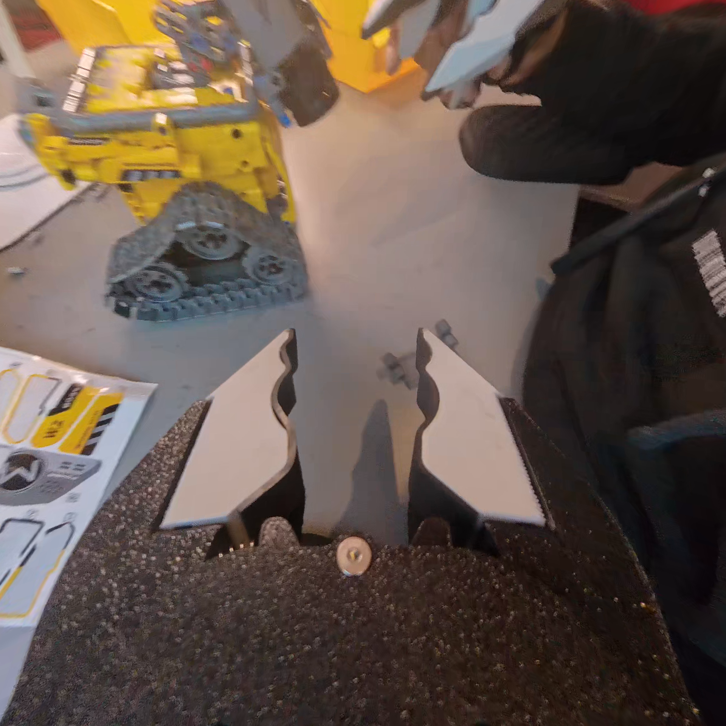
> In this picture, how far from the camera is point <281, 363>? Reply in plain English.
Point <281, 363> appears at a camera distance of 10.8 cm.
> which is deeper point <604, 104> or point <498, 41>
Reply in plain English.
Of point <604, 104> and point <498, 41>, the one sitting further away is point <604, 104>.
> From point <604, 104>, how far is point <435, 119>? Reply in plain English.
From point <604, 104> to point <435, 119> it is 17.5 cm.
> What distance separates point <435, 119> from the camera? Reply in plain English.
Seen from the camera, point <435, 119> lies at a depth of 37.9 cm.
> So how far away from us is point <478, 272> in this picture? Reply in plain English.
Point <478, 272> has a depth from the camera of 26.1 cm.
> What's the z-distance of point <344, 490> from the camera? Reply in plain English.
Point <344, 490> has a depth from the camera of 17.8 cm.
> What distance is point <213, 487> from the camera at? Reply in plain English.
The distance between the lens and point <213, 487> is 6.7 cm.
> what is distance between point <478, 272> and point <344, 490>
Reply in plain English.
Point <478, 272> and point <344, 490> are 20.5 cm apart.
